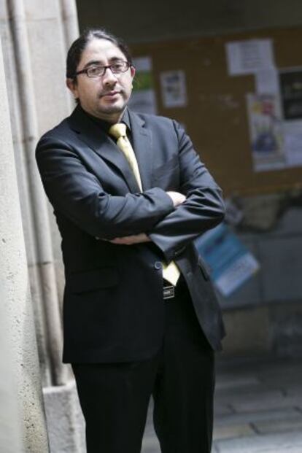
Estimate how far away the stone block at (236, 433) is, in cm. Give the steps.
Endpoints: (213, 434), (253, 428)
Real size ≈ 23.1 cm
Size in pixels = √((253 − 213)² + (434 − 428)²) = 40 px
Focal length ≈ 1500 px
Depth = focal length × real size ÷ size in pixels = 1500 × 23.1 ÷ 40 = 866.2 cm
